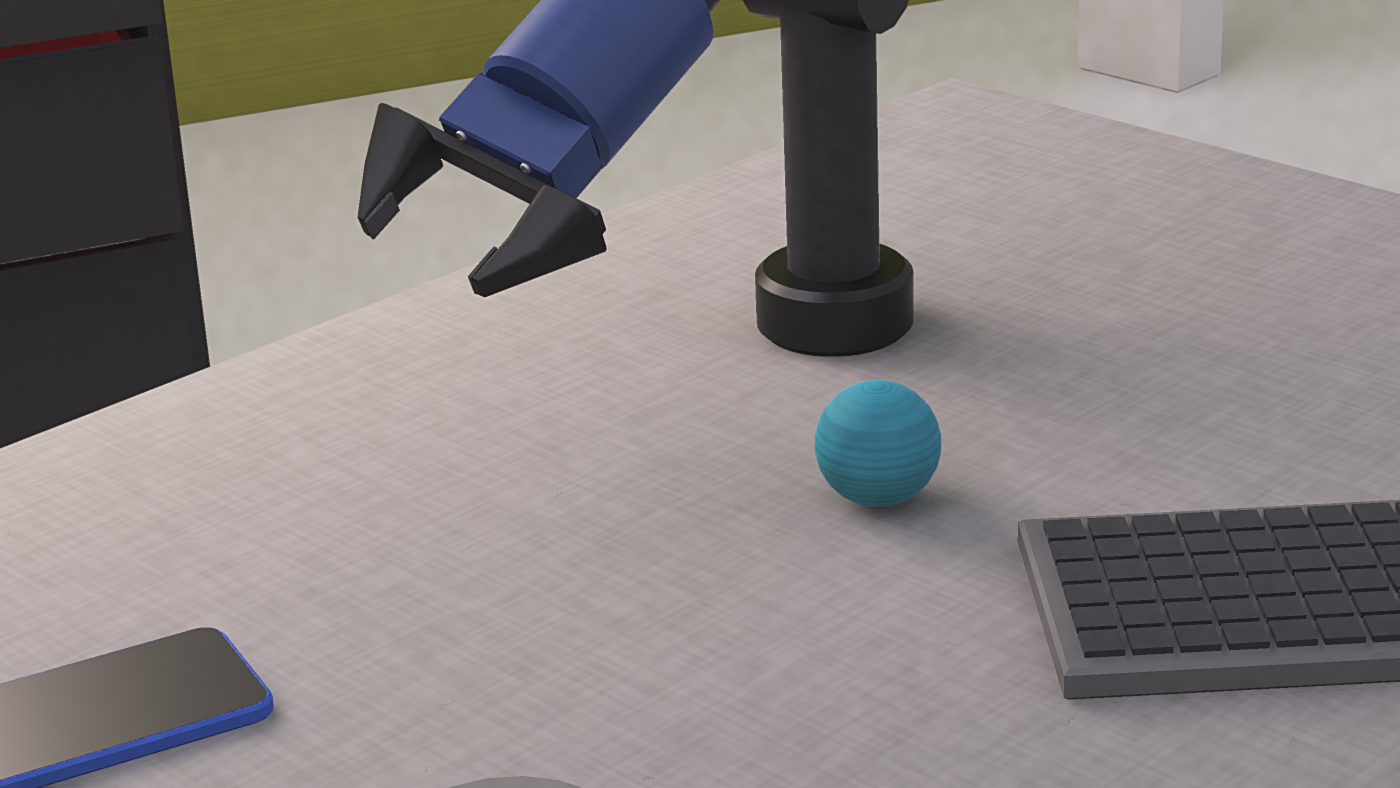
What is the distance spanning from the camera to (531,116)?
3.676 feet

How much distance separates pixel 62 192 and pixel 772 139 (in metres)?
1.810

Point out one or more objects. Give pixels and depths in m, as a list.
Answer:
- ball (877,443): 1.206 m

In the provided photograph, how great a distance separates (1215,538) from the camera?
1.164m

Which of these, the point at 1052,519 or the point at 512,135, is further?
the point at 1052,519

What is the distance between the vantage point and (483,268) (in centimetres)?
109.1

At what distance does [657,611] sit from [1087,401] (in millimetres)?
279

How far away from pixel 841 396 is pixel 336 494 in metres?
0.240

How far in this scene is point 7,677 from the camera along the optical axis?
113.5cm

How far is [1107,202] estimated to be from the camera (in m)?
1.566

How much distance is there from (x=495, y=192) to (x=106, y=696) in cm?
252.5

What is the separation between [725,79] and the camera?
397.4cm

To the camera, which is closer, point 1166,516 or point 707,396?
point 1166,516

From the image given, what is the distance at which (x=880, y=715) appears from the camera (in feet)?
3.544

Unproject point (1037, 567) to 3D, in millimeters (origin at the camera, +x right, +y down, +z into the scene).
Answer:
(141, 72, 1154)

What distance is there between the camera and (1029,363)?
1.373 metres

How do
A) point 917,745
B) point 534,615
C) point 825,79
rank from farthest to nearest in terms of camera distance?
point 825,79, point 534,615, point 917,745

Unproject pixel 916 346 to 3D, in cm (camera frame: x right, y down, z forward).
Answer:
(10.9, -2.4, 139.7)
